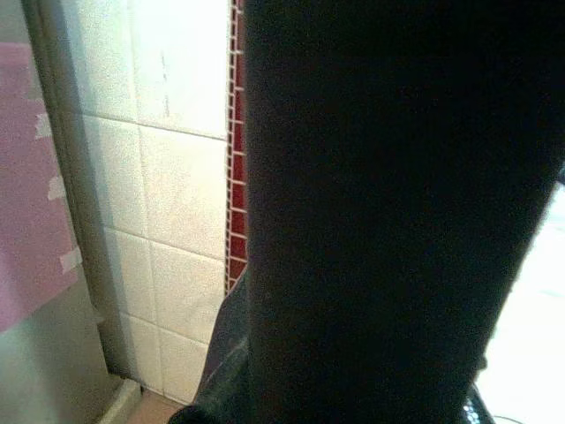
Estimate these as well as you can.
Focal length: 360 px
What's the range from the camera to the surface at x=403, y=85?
About 61 millimetres from the camera.

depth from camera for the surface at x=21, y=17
About 485 millimetres from the camera.

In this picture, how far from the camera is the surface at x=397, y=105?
62 millimetres from the camera.

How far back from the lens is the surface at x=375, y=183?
Maybe 65 millimetres.

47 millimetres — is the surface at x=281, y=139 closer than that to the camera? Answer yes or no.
no

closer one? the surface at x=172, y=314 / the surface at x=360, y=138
The surface at x=360, y=138 is closer.

